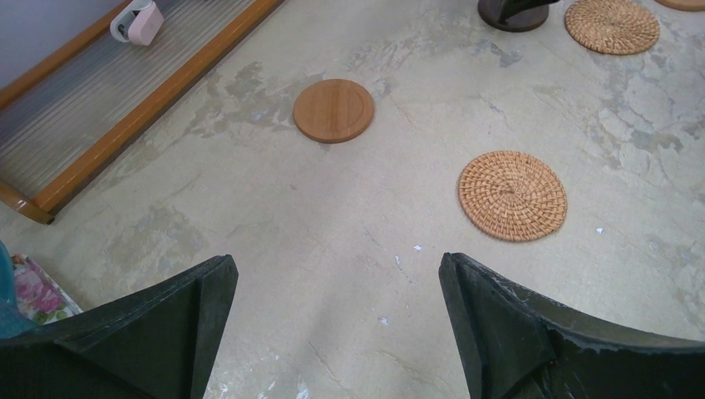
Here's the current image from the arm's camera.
which nearer the spot at <548, 159> or the spot at <366, 285> ... the spot at <366, 285>
true distance the floral cloth mat near <33, 291> to the spot at <366, 285> ... 29.9 cm
depth of the spot at <414, 91> ... 40.9 cm
